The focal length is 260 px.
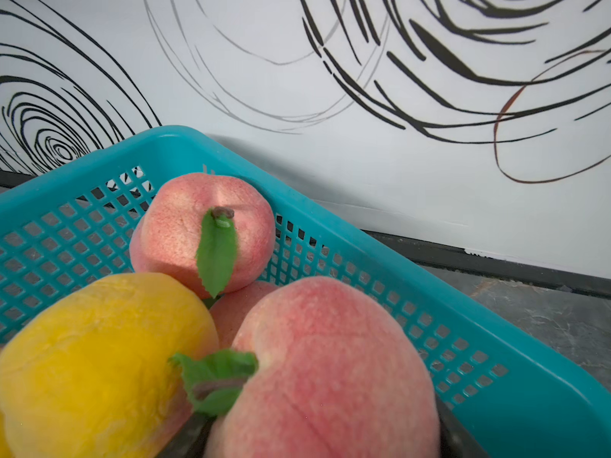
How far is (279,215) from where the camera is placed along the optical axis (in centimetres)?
19.4

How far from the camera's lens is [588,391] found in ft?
0.37

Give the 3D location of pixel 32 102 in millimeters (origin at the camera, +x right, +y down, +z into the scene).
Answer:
(-311, -135, 310)

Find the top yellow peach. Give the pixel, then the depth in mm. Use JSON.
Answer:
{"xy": [100, 357], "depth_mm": 92}

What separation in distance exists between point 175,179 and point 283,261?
0.323 ft

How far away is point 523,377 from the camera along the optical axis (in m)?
0.13

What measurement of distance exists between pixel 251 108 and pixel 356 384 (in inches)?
10.34

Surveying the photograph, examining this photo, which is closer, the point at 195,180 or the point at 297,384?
the point at 297,384

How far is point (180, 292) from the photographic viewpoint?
119mm

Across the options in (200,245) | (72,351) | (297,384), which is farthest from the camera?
(200,245)

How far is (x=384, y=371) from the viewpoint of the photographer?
64 mm

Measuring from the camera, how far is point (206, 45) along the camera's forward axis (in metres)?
0.23

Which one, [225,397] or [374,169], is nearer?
[225,397]

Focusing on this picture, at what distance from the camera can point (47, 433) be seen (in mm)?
83

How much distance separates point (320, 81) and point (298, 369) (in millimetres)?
235

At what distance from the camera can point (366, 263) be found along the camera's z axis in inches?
6.26

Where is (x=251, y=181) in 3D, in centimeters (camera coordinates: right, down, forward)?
(-3.9, -3.3, 19.3)

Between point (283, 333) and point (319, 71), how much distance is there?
0.23 meters
